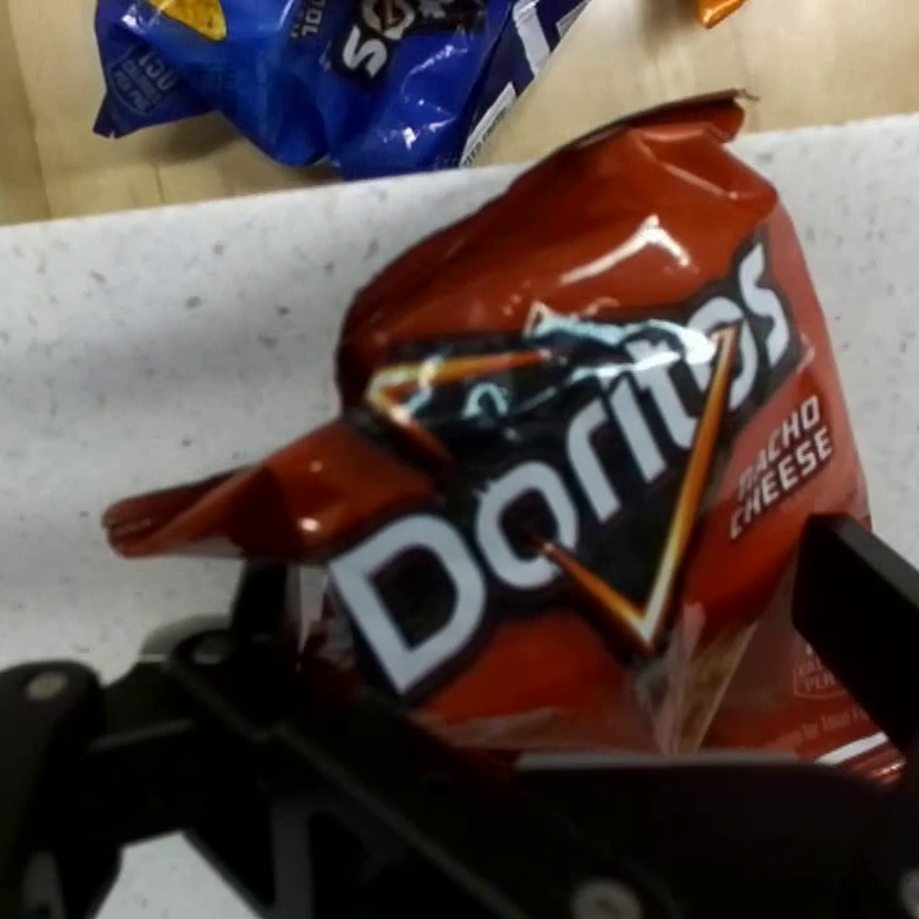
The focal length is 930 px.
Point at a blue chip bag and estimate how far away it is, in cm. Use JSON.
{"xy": [368, 87], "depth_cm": 26.3}
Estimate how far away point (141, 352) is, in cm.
17.5
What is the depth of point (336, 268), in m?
0.169
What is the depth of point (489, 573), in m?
0.105
